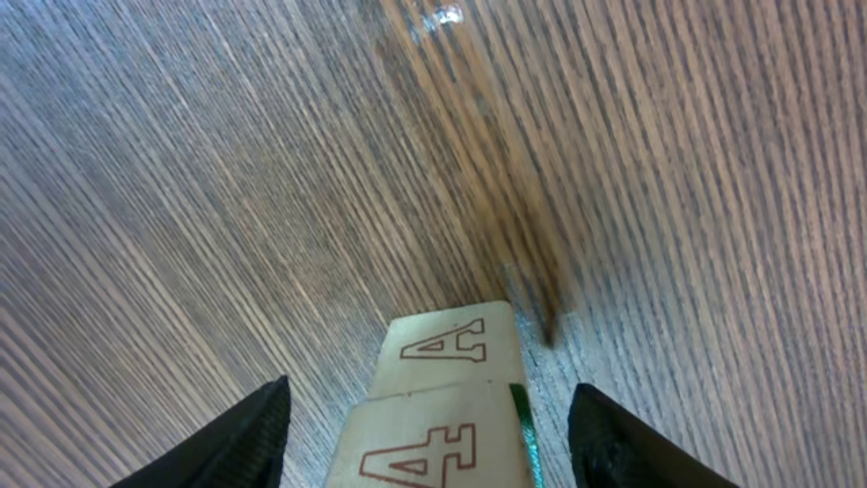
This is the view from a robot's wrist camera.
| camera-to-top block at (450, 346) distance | 3.6 inches. |
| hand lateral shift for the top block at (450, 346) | Right by 0.2 inches. |
